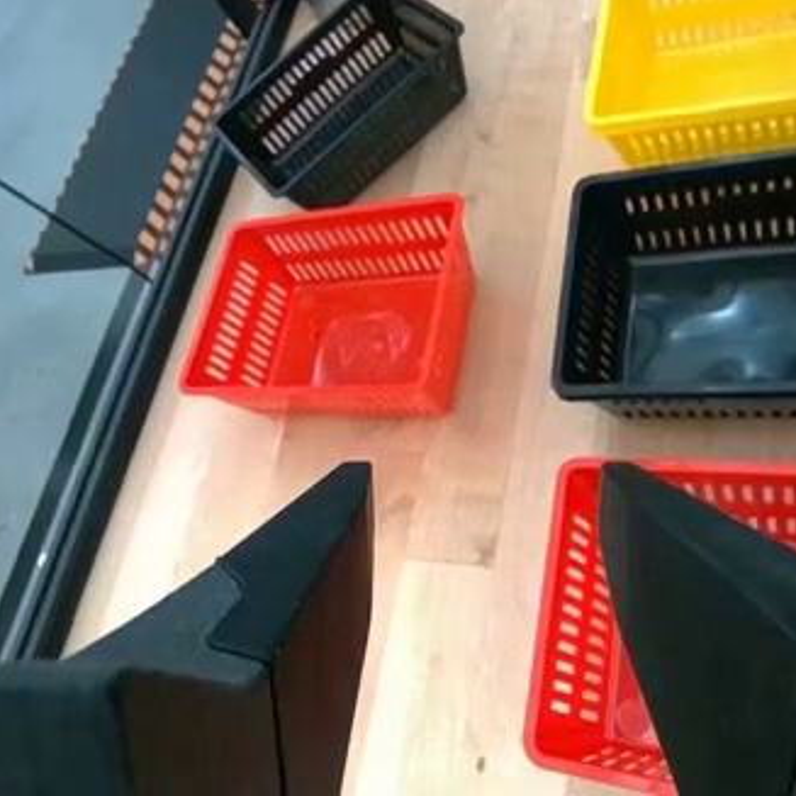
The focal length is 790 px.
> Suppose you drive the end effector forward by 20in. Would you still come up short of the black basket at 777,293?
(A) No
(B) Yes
A
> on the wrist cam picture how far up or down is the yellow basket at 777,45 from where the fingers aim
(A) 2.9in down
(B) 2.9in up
B
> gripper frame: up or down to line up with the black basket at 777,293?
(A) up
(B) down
B
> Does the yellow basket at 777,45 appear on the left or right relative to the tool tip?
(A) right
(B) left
A
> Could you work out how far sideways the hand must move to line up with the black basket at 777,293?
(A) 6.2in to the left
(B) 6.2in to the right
B
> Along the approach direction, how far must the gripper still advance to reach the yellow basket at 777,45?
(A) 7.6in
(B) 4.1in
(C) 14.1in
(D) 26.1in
C
